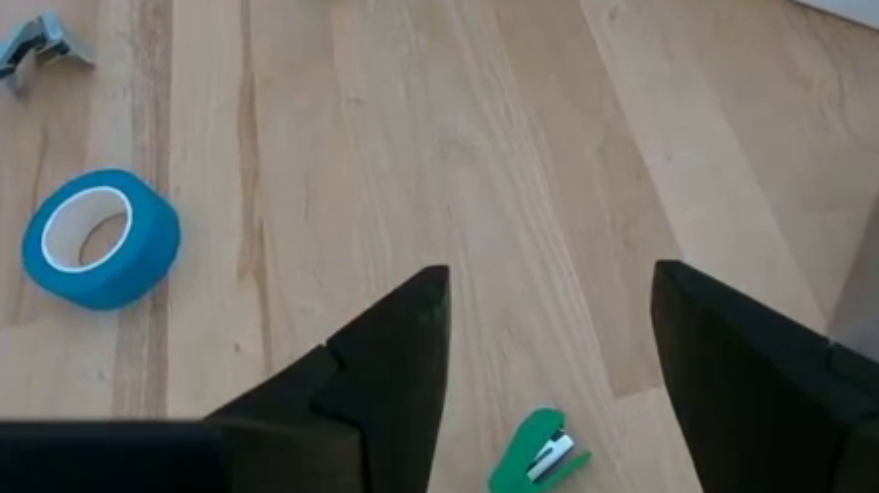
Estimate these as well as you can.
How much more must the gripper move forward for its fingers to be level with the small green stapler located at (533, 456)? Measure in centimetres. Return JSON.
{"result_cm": 9.2}
